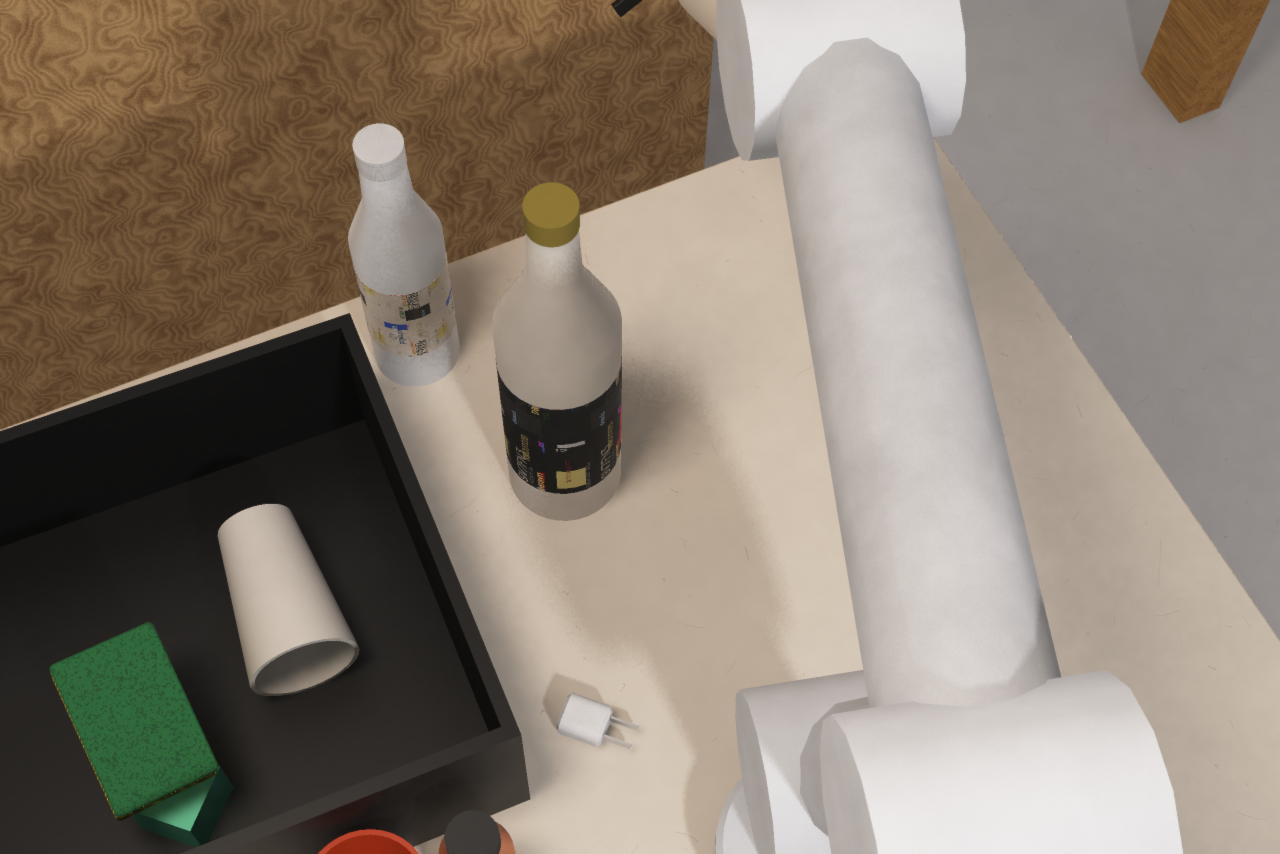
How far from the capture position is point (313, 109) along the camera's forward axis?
1.556 metres

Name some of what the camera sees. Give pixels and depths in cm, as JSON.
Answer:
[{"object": "charger", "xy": [589, 721], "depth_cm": 107.5}, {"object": "cup", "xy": [282, 604], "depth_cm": 105.5}]

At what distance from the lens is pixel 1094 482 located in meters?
1.181

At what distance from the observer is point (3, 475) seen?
3.535 ft

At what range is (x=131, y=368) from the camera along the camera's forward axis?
175.3cm

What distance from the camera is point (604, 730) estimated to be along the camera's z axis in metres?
1.077

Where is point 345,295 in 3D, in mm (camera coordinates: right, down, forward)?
(-306, -137, 1811)

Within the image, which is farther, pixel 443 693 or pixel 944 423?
pixel 443 693

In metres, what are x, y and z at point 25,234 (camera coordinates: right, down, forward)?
(-0.538, -0.169, 1.526)

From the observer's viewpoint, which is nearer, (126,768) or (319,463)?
(126,768)

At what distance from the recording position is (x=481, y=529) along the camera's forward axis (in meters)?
1.158

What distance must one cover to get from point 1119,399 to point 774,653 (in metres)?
0.975

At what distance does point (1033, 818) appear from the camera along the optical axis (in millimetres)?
599

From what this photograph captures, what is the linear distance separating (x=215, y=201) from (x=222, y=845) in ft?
2.665

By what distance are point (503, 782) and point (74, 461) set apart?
0.341 metres

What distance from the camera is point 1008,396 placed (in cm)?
121.3

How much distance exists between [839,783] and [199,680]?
1.885 feet

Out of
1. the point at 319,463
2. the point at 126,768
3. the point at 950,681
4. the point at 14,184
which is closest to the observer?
the point at 950,681
